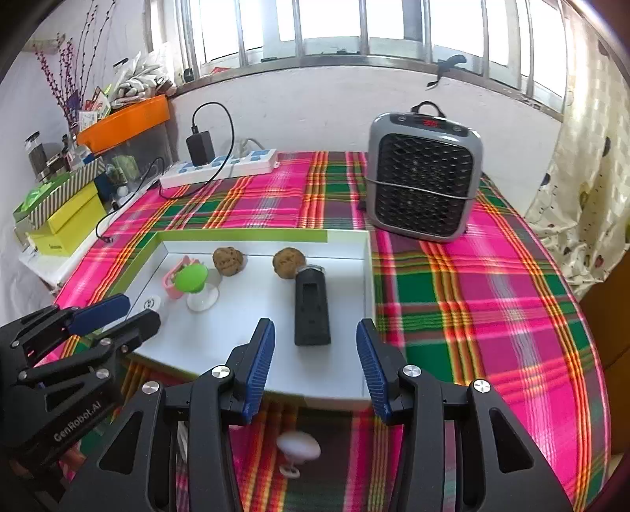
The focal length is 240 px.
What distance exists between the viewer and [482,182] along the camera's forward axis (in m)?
0.375

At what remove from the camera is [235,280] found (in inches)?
8.87

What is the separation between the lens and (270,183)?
1.232 feet

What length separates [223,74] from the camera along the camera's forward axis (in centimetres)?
41.9

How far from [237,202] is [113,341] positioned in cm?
27.7

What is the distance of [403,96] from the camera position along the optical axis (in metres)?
0.394

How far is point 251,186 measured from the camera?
376 mm

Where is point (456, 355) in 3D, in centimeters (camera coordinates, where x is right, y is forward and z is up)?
(11.2, 15.5, -7.1)

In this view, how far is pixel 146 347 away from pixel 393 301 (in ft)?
0.740

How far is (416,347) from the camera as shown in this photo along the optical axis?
166 millimetres

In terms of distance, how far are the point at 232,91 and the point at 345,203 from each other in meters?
0.425

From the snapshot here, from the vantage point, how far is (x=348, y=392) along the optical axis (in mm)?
146

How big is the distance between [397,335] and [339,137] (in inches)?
18.30

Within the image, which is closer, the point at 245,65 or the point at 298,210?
the point at 298,210

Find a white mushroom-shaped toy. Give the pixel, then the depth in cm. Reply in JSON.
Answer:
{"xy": [297, 445], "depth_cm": 10.7}

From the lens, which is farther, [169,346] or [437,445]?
[169,346]

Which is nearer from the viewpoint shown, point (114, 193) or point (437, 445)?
point (437, 445)

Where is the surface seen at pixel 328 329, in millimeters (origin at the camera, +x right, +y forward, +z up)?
(11, 164, -45)
